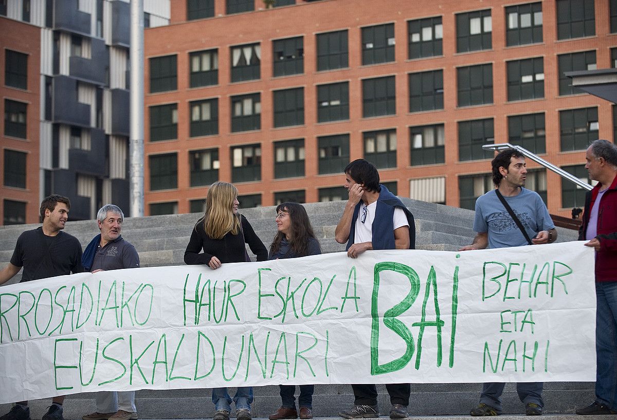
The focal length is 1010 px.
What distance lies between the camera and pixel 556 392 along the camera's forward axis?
8008mm

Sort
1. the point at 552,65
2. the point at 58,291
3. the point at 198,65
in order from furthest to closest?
the point at 198,65 > the point at 552,65 > the point at 58,291

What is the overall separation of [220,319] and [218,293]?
210mm

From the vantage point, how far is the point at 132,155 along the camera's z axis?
21.2 m

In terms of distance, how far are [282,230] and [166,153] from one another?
48.0 meters

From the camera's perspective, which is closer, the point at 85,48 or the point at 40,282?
the point at 40,282

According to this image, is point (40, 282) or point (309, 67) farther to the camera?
point (309, 67)

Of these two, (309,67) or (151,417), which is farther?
(309,67)

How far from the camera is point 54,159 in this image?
55.1 metres

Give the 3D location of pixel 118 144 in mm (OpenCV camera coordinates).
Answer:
(-11028, -3790, 58625)

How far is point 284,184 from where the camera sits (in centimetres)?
5212

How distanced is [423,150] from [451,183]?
2166mm

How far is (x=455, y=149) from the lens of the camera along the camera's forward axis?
1908 inches

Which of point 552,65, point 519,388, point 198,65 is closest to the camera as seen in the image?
point 519,388

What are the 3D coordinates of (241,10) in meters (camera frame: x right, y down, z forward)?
(-3.73, -11.18, 56.59)

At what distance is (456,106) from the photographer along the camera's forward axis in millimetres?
48625

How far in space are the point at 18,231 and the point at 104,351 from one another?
10.3 m

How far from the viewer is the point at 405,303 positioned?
7.66 m

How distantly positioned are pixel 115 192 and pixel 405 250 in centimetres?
5154

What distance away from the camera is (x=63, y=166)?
181 feet

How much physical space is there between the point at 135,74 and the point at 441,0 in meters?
30.3

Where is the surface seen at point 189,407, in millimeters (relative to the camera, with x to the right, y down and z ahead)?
(-1017, 1698, 8664)

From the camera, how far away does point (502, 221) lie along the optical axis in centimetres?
776
